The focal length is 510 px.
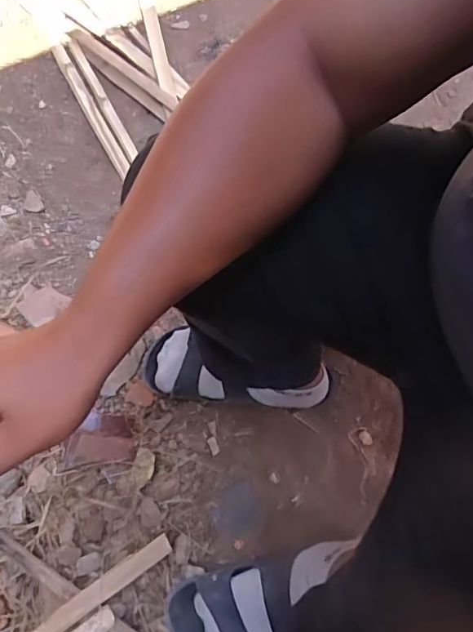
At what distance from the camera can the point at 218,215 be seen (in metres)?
0.32

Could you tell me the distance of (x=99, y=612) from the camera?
60.2 cm

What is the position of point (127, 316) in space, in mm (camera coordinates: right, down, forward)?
(-71, -1, 320)

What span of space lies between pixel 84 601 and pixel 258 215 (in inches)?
20.13

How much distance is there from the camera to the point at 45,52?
945 mm

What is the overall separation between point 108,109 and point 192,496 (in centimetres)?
67.2

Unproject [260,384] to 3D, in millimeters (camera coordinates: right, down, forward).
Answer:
(25, 81, 656)

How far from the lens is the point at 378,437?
758 millimetres

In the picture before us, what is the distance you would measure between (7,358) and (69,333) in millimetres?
41

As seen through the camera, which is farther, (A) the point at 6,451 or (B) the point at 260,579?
(B) the point at 260,579

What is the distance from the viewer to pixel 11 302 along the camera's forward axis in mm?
740

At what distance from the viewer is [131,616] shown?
63.8 cm

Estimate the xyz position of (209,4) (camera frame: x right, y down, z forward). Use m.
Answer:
(-0.058, -0.660, 1.026)

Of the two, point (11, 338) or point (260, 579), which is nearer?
point (11, 338)

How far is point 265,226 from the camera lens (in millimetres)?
341

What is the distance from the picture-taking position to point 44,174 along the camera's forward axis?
849 mm

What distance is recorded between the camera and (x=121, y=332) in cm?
32.0

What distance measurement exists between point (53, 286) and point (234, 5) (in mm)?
716

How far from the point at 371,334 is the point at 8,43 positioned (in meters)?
0.94

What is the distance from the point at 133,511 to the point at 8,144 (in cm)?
65.0
